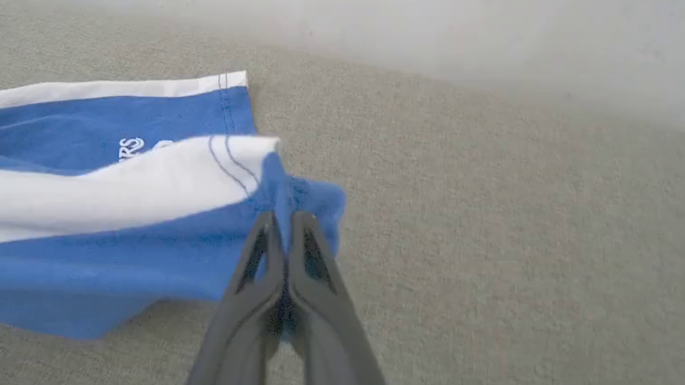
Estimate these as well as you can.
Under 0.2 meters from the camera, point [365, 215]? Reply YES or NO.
NO
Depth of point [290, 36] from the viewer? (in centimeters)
Roughly 48.2 centimeters from the viewpoint.
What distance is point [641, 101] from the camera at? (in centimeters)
About 46.1 centimeters.
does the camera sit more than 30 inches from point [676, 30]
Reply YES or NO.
NO
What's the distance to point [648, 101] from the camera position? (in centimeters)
Roughly 45.9 centimeters.
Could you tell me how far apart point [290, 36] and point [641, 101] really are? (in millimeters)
approx 355 millimeters
